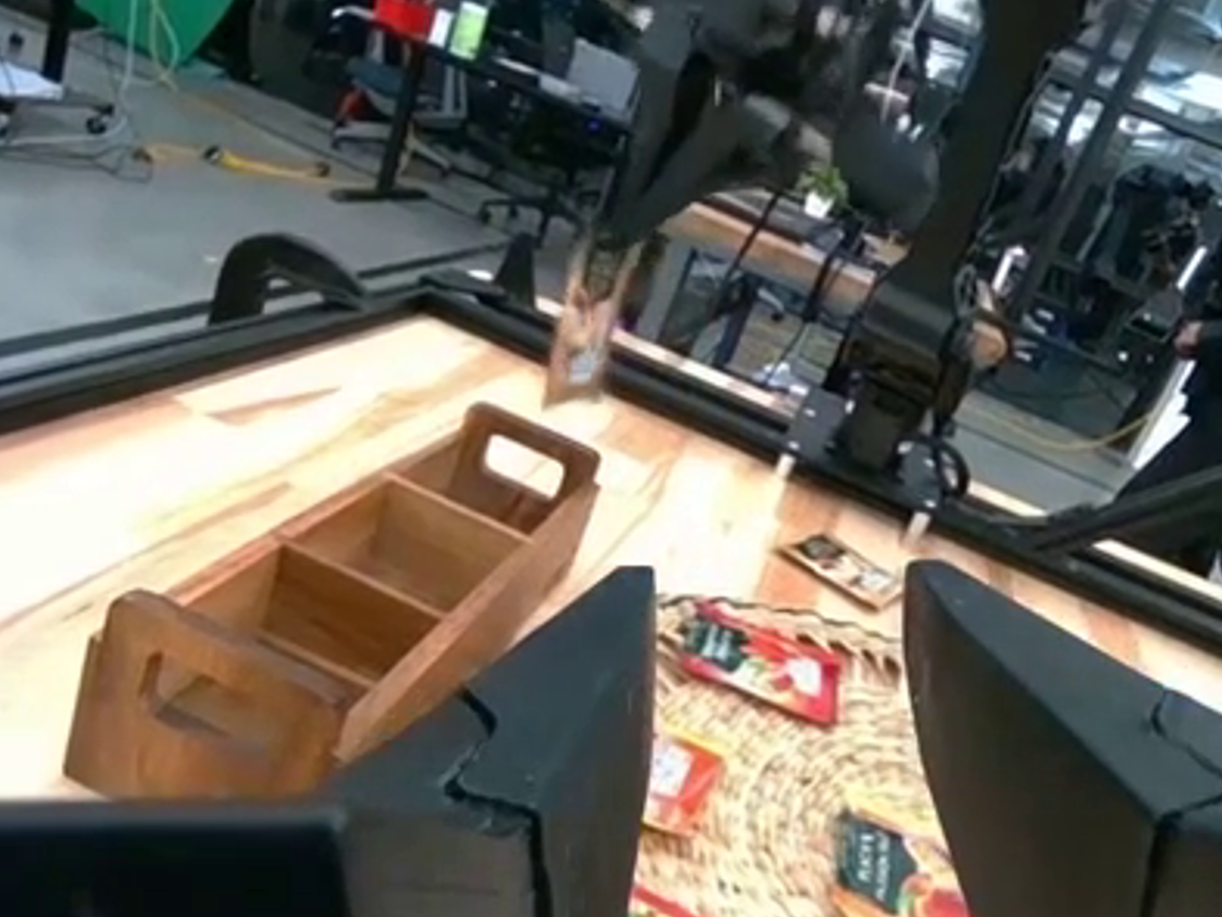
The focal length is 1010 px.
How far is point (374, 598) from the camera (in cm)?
34.4
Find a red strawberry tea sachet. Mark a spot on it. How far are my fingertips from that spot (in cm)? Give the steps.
Where the fingertips would meet: at (788, 616), depth ≈ 11.0 cm
Red strawberry tea sachet: at (741, 657), depth ≈ 47.2 cm
Ahead = object depth − fingertip depth = 47.2 − 11.0 = 36.2 cm
Right of the fingertips ≈ 1.2 cm
Down from the fingertips ≈ 8.2 cm
Distance = √(ahead² + right² + down²) = √(36.2² + 1.2² + 8.2²) = 37.1 cm
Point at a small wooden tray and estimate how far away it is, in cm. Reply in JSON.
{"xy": [259, 672], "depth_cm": 26.2}
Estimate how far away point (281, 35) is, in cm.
438.3
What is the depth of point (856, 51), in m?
0.389
